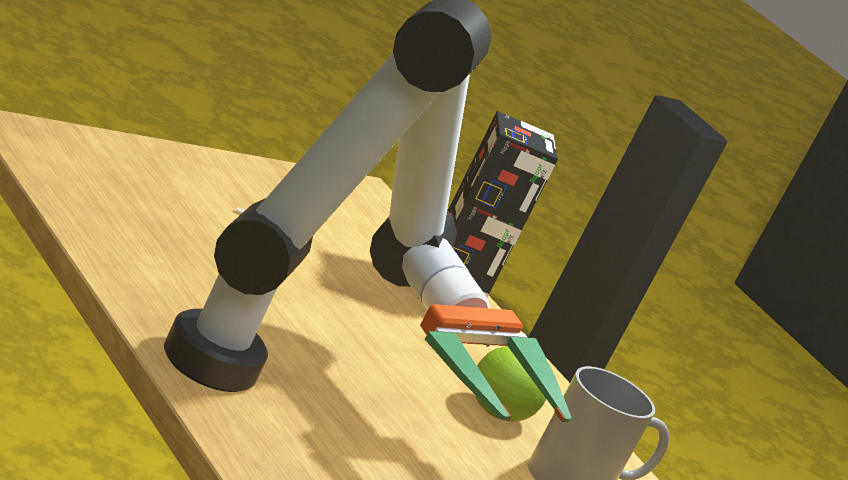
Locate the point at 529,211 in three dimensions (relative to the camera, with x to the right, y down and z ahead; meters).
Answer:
(0.112, -0.030, 2.221)

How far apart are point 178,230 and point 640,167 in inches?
55.11

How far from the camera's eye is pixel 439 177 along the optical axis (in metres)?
1.898

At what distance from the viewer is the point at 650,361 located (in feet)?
14.071

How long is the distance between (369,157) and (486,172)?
1.371 ft

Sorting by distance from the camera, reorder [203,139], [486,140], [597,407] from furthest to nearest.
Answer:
1. [203,139]
2. [486,140]
3. [597,407]

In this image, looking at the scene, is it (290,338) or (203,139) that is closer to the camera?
(290,338)

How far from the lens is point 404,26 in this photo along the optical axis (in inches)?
68.62

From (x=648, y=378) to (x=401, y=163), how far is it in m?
2.376

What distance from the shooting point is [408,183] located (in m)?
1.910

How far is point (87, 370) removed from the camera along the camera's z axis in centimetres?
323.4

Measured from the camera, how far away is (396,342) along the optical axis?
2137 mm

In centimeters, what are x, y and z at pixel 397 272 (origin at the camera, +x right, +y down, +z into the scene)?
(-2.5, 3.1, 199.7)

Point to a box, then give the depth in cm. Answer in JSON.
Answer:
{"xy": [500, 195], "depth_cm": 221.4}

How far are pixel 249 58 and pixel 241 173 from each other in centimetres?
254.5

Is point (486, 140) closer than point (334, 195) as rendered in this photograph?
No

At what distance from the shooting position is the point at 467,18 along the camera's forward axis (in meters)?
1.755

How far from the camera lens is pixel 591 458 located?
6.454 feet
